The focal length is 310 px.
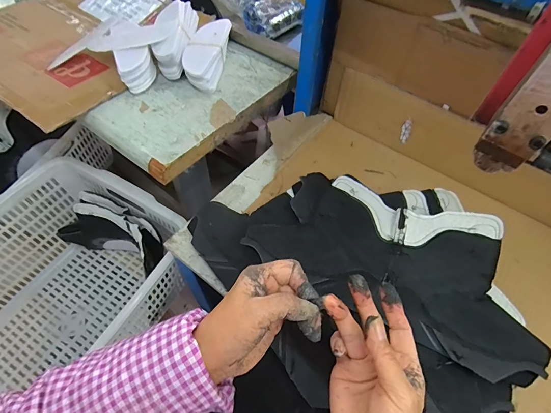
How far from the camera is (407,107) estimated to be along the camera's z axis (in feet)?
1.920

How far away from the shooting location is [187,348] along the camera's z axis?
25.1 cm

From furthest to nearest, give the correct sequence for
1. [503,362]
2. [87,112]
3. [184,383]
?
[87,112]
[503,362]
[184,383]

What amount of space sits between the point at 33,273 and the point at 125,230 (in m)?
0.297

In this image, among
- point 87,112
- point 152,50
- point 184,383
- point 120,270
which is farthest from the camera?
point 120,270

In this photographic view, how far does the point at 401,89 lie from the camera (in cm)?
57.1

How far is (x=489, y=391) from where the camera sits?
1.260 ft

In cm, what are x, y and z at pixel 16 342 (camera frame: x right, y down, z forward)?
(-60.4, 31.6, 73.1)

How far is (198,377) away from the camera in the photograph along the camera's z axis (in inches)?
9.81

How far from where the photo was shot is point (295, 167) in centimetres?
62.8

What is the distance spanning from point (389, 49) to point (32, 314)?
0.977 meters

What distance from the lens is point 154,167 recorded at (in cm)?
56.9

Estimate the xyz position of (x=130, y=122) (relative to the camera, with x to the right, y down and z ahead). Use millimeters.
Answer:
(-286, -166, 618)

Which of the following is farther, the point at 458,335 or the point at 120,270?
the point at 120,270

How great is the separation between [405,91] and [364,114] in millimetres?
99

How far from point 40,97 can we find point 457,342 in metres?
0.841

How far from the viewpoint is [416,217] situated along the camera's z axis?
18.17 inches

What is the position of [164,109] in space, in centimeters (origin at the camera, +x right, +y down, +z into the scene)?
(-22.9, -20.1, 65.1)

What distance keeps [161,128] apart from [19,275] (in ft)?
1.821

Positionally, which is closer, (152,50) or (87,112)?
(87,112)

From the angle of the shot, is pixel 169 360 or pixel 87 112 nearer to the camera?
pixel 169 360

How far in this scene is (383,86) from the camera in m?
0.589

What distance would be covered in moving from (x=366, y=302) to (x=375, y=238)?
174mm
